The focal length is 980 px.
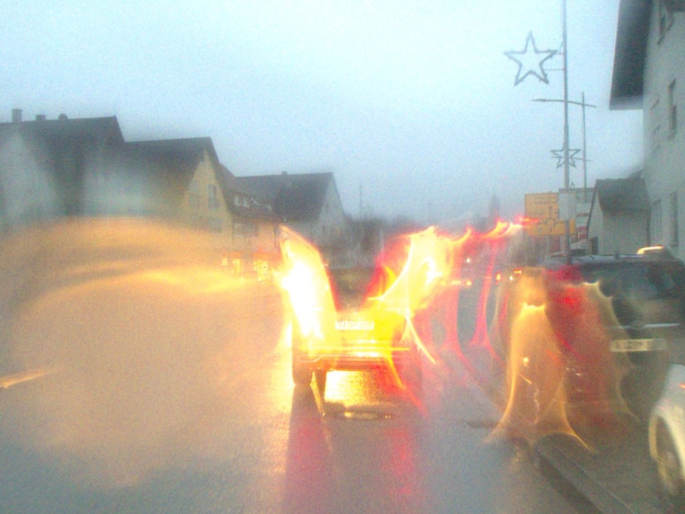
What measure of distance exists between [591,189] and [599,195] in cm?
304

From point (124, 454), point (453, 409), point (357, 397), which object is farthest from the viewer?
point (357, 397)

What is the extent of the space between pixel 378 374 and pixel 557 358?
12.2ft

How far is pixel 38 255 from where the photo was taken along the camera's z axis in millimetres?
60922

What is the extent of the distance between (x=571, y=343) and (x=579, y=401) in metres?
0.55

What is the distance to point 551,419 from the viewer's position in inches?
366

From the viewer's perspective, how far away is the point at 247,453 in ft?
27.9

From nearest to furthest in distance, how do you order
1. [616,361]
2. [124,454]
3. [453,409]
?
[124,454]
[616,361]
[453,409]

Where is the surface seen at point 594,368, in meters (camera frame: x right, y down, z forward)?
(2.34, 0.99, 9.09)

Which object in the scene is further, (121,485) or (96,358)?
(96,358)

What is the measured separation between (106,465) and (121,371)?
7.81 meters

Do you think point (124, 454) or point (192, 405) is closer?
point (124, 454)

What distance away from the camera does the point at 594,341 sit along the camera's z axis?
9098mm

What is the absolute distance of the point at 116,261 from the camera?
7329 cm

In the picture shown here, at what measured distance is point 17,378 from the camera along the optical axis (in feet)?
45.0

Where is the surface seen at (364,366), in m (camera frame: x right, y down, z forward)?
(0.28, 1.34, 12.56)

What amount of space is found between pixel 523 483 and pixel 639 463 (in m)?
1.73

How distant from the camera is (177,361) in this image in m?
16.8

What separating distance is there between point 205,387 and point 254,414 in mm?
2705

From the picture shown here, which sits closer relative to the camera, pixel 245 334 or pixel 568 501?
pixel 568 501

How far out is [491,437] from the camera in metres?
9.52

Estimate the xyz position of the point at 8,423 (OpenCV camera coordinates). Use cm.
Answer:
(-338, 161, 992)

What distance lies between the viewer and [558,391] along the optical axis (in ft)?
29.7
